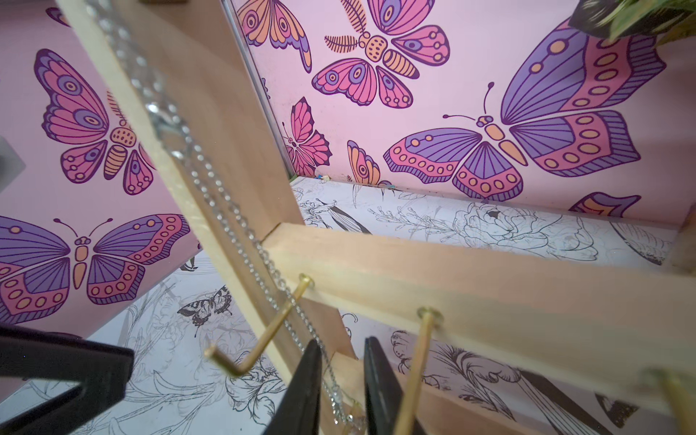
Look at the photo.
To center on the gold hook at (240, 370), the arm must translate left.
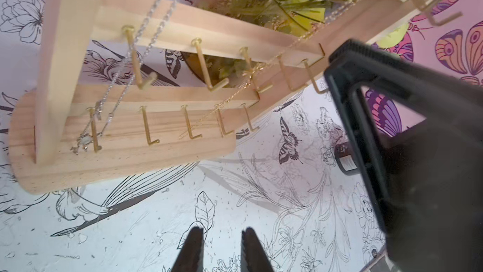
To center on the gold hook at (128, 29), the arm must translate left.
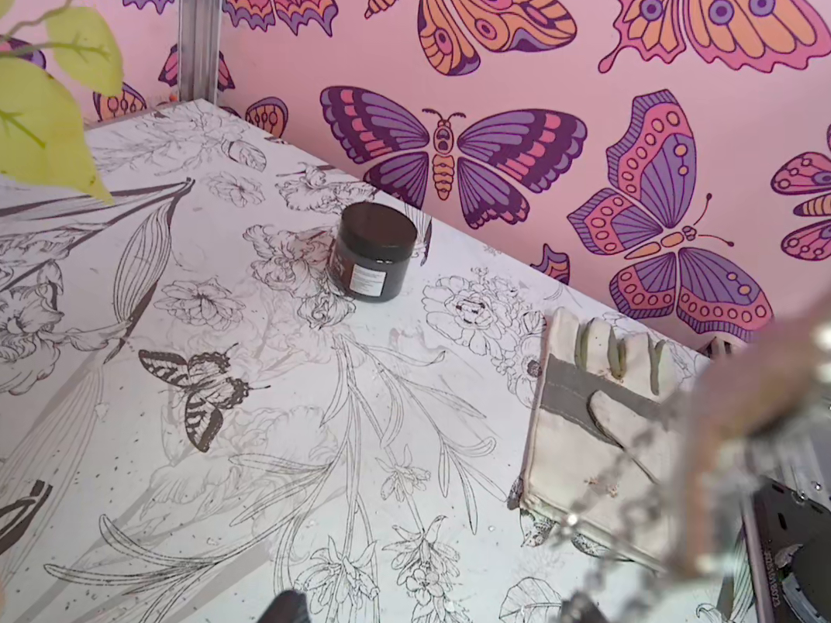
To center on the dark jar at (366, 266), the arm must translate left.
